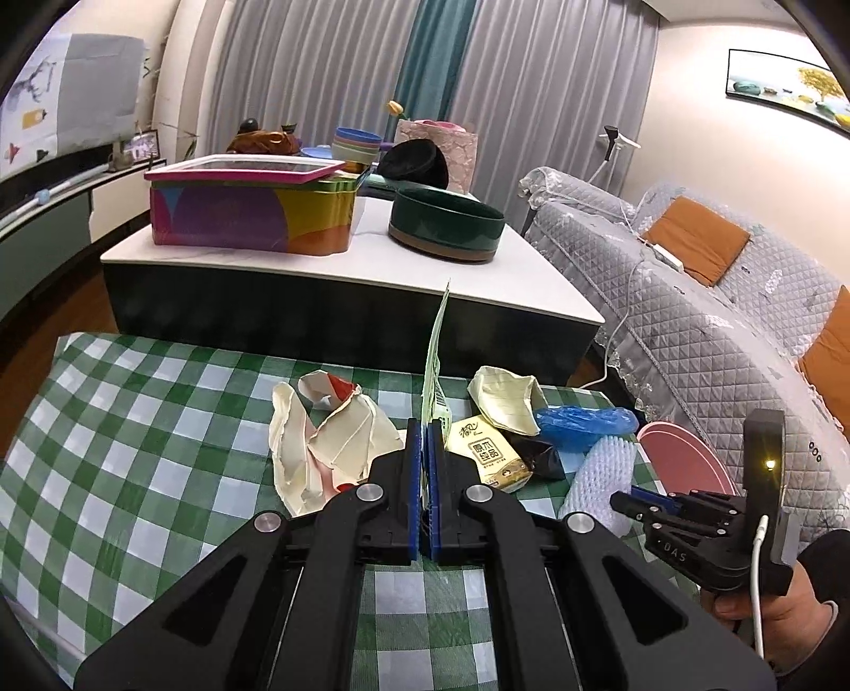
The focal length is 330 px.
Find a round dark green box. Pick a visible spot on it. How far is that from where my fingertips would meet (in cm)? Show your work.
Where the fingertips would meet: at (424, 431), depth ≈ 13.1 cm
Round dark green box: at (447, 226), depth ≈ 33.6 cm
Forward = object depth - fingertip depth = 33.6 - 13.1 = 20.5 cm
Right of the fingertips ≈ 2.4 cm
Down from the fingertips ≈ -16.4 cm
Total distance = √(forward² + right² + down²) = √(20.5² + 2.4² + (-16.4)²) = 26.4 cm
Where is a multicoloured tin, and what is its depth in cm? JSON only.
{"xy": [250, 213], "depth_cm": 25.9}
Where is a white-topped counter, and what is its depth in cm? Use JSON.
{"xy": [372, 239], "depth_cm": 36.7}
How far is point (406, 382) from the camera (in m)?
0.326
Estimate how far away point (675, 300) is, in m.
0.689
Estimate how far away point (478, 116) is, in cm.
165.9
